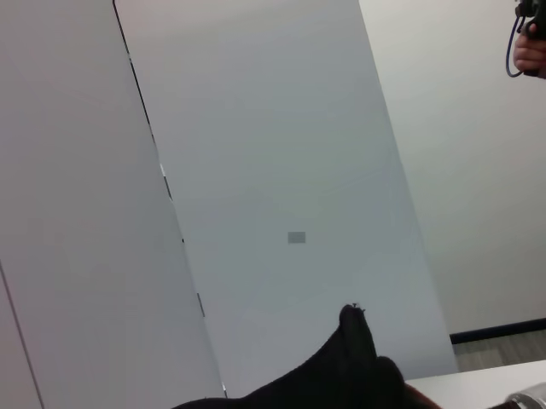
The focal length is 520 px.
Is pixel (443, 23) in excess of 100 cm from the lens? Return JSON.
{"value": true}

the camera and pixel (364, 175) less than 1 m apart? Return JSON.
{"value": true}

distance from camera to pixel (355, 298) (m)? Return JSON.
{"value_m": 0.881}

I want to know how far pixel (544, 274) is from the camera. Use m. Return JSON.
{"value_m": 2.408}

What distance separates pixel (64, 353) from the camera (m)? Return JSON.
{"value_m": 0.565}

